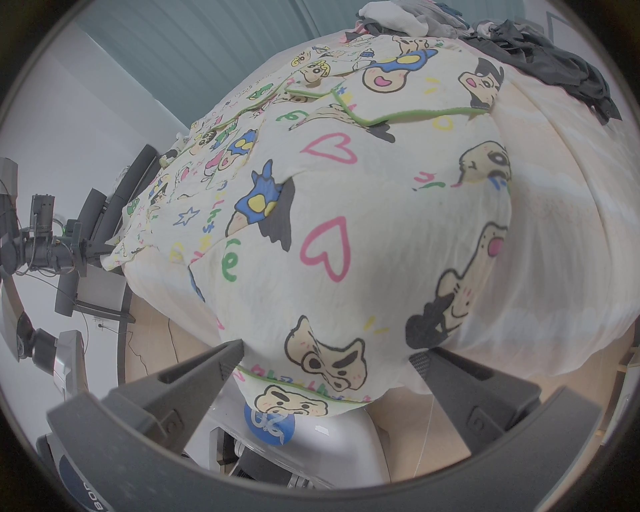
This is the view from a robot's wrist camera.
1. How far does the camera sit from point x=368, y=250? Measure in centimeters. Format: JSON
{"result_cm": 6.0}
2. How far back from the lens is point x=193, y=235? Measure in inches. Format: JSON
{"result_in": 4.2}
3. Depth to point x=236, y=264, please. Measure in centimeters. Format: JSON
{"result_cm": 8.4}
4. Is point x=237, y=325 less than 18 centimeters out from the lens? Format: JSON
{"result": true}
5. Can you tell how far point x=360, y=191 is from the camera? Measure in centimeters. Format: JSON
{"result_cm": 6.3}
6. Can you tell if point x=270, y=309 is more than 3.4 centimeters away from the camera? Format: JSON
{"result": true}
